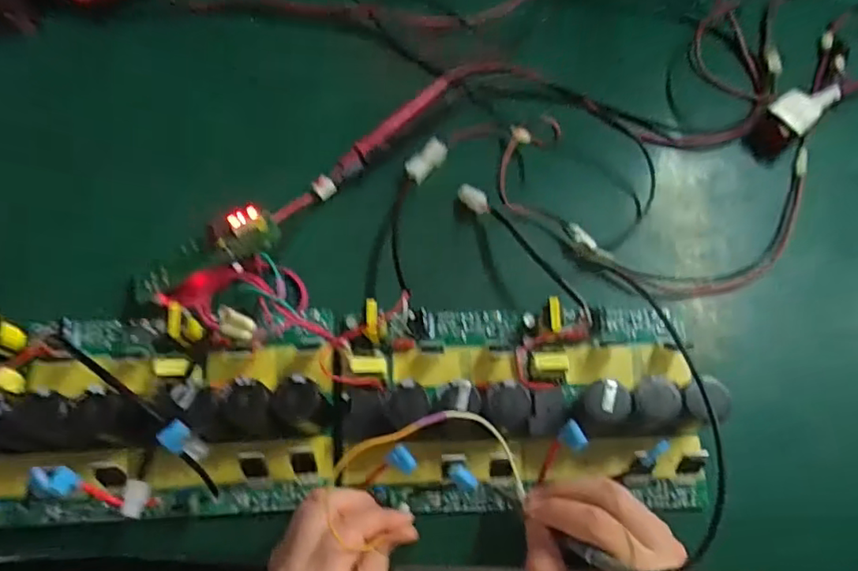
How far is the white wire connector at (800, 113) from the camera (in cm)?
46.1
